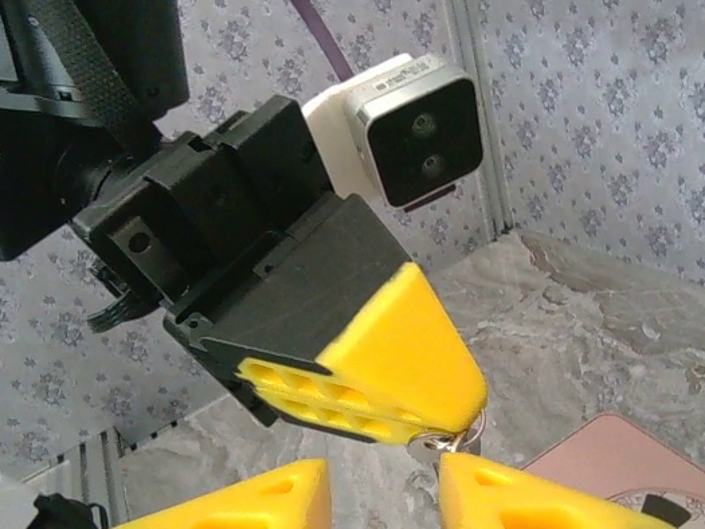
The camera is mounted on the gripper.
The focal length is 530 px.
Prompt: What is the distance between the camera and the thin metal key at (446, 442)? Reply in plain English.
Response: Its depth is about 13 centimeters.

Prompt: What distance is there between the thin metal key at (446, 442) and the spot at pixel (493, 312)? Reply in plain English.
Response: Approximately 62 centimeters.

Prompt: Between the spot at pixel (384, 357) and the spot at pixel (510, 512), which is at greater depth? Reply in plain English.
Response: The spot at pixel (384, 357) is the more distant one.

